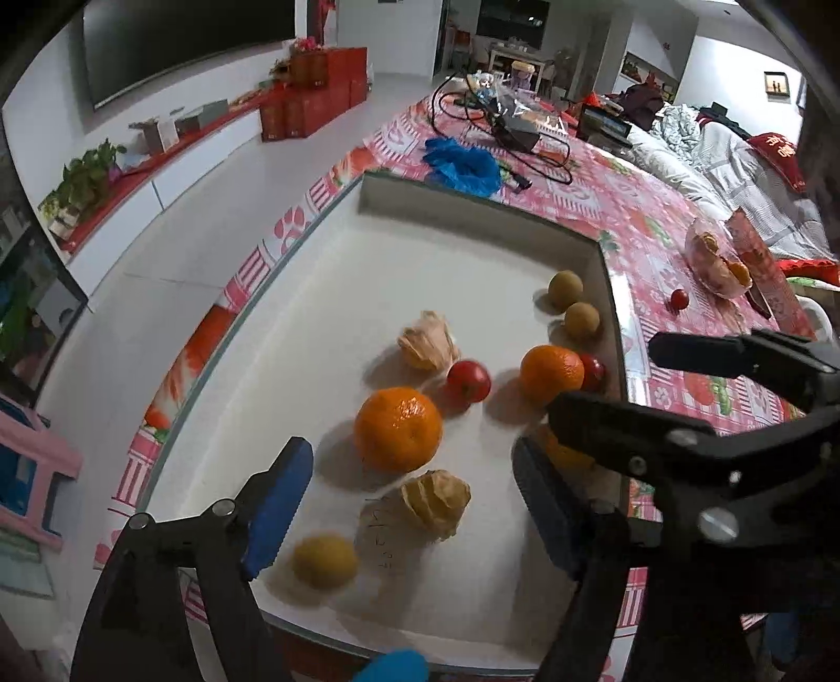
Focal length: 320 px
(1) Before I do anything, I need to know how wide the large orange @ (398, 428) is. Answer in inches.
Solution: 1.5 in.
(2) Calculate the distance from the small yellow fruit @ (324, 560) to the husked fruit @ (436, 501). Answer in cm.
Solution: 5.3 cm.
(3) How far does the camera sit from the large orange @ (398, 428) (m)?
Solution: 0.125 m.
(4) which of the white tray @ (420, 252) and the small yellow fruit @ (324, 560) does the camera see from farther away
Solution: The white tray.
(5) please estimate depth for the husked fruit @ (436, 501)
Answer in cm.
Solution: 11.6 cm.
